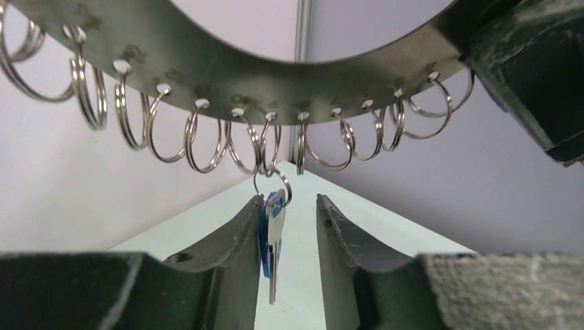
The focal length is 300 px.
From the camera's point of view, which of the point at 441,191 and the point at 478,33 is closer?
the point at 478,33

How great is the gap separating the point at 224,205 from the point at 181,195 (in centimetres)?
10.5

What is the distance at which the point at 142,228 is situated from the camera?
0.640 meters

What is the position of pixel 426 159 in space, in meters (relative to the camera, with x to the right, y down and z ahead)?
(0.319, -0.015, 0.712)

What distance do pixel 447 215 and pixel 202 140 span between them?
0.615 m

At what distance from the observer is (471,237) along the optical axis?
703 mm

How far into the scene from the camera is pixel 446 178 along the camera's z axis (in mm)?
696

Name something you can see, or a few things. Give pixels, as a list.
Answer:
- hoop [275, 75]

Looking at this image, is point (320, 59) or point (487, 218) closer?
point (487, 218)

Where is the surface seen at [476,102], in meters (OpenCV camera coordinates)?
(0.374, -0.129, 0.604)

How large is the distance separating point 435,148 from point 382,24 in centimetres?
31.1

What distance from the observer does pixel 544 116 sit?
0.111 metres

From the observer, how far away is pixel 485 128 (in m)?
0.609

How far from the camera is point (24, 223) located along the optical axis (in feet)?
1.542

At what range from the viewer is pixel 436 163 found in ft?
2.298

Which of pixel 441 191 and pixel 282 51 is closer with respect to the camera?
pixel 441 191

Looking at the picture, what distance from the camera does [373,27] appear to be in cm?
68.6
